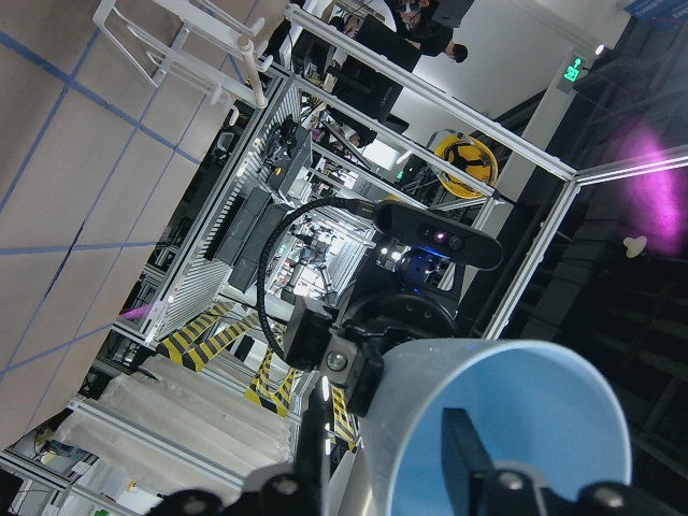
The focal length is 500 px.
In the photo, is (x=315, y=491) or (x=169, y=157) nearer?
(x=315, y=491)

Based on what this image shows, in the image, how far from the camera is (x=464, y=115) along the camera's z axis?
128.3 cm

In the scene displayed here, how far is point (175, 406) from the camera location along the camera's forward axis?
2630mm

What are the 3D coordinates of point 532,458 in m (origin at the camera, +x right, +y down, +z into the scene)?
(0.074, 0.079, 0.198)

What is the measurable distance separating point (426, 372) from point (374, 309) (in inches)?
5.35

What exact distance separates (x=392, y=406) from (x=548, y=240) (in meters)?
1.29

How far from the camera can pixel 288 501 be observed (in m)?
0.11

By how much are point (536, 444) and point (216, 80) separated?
74.1cm

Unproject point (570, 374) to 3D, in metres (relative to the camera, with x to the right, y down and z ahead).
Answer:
(0.080, 0.041, 0.179)

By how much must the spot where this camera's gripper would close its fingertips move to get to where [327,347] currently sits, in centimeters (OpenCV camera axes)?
(-2.1, -1.9, 6.0)

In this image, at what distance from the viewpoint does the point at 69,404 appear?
129.1cm

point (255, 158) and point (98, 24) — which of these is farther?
point (255, 158)

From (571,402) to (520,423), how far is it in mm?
26

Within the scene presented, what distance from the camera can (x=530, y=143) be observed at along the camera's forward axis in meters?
1.29

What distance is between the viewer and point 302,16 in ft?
4.16

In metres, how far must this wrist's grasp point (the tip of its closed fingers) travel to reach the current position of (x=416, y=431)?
0.06

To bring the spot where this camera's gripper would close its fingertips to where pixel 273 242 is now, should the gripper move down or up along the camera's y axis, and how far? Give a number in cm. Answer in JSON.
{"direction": "up", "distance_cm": 7.2}

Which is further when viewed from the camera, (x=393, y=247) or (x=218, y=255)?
(x=218, y=255)

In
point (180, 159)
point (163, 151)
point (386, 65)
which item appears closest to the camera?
point (163, 151)

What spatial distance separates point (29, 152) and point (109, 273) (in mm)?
526

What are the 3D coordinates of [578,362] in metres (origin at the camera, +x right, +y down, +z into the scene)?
(0.080, 0.036, 0.173)

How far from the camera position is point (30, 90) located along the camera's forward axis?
55.0 centimetres

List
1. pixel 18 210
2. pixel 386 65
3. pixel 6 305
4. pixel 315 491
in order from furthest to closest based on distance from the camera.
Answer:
pixel 386 65 → pixel 6 305 → pixel 18 210 → pixel 315 491

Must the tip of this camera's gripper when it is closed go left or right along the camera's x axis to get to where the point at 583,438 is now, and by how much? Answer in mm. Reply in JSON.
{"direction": "right", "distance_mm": 75}

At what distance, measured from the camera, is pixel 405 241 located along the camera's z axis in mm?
319

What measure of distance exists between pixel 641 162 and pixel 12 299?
1213mm

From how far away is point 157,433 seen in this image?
136.1 centimetres
